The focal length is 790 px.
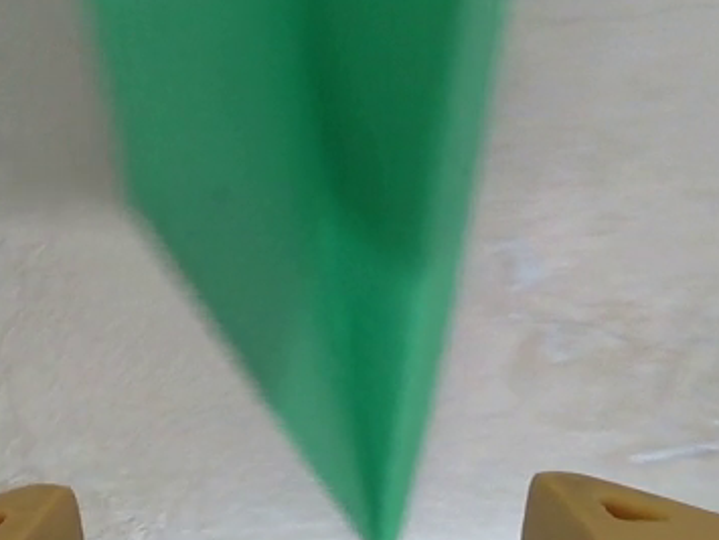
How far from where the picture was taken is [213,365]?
0.195 metres

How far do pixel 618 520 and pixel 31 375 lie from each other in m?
0.152

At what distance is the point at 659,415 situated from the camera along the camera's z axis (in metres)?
0.210

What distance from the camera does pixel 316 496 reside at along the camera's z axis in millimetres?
201

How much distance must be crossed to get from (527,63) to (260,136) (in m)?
0.069

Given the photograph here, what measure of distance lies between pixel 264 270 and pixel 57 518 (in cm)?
11.3

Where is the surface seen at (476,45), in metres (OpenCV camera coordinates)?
(0.029, -0.056, 0.196)

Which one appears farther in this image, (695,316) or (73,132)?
(695,316)

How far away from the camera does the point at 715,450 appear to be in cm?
21.3

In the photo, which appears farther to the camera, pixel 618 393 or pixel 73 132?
pixel 618 393

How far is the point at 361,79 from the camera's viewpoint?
19.3 cm

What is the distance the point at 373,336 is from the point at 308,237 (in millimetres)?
30

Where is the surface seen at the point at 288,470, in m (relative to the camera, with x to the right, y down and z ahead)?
(-0.018, 0.050, 0.200)

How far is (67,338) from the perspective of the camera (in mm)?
190

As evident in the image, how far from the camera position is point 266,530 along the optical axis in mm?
200

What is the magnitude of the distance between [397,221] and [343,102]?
3.2 cm

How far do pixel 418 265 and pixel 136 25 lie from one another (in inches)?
3.59

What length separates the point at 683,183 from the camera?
20.6 centimetres

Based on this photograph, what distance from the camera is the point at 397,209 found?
7.73 inches

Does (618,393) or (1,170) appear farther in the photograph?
(618,393)

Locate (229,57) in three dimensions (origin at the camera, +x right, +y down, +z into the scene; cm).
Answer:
(-3.2, -5.2, 18.9)
